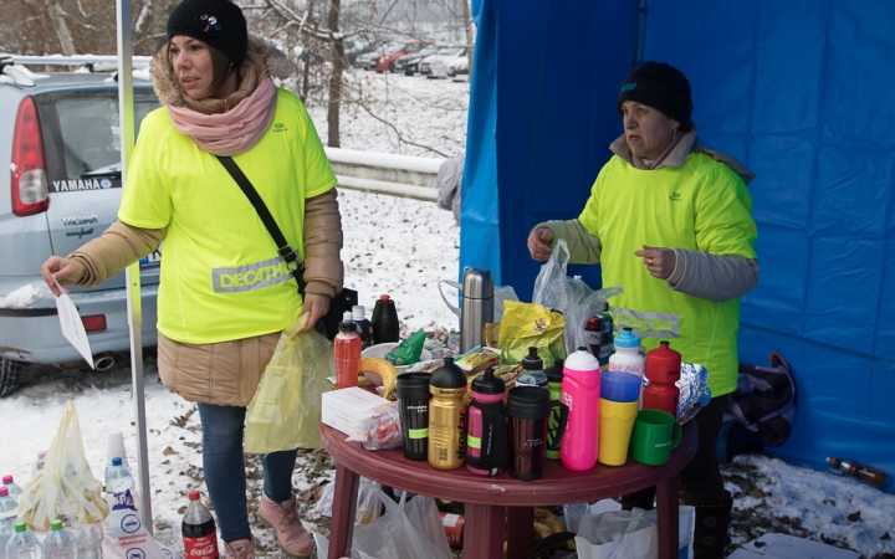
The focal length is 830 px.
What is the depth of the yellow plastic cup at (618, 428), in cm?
208.0
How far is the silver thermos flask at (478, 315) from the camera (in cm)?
275.6
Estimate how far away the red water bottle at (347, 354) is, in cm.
247.1
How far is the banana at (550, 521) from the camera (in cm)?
307.0
